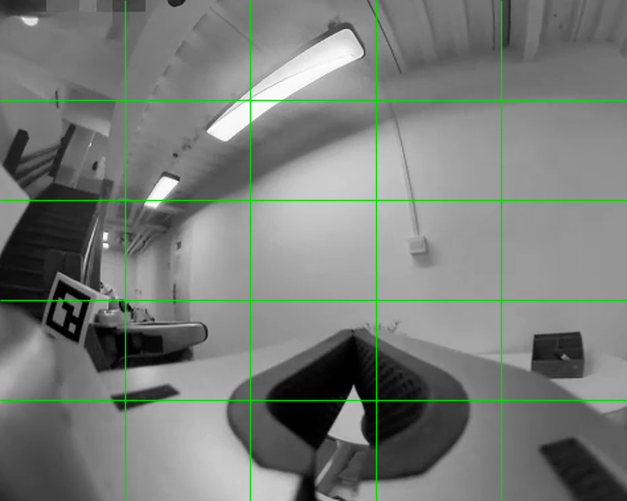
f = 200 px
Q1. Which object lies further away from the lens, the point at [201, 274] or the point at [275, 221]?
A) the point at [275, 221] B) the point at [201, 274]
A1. B)

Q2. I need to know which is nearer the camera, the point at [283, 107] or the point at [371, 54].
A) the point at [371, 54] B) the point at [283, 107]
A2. A)

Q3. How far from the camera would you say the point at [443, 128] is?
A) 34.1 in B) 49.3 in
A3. A)

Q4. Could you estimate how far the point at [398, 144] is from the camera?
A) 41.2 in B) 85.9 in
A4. A)

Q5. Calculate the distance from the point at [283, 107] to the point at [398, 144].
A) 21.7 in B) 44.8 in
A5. B)

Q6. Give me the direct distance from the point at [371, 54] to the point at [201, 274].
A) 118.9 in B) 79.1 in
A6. A)

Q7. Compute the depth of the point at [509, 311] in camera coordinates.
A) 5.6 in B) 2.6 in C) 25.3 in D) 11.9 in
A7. C)

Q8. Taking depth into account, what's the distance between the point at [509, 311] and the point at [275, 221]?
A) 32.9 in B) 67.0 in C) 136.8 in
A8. B)

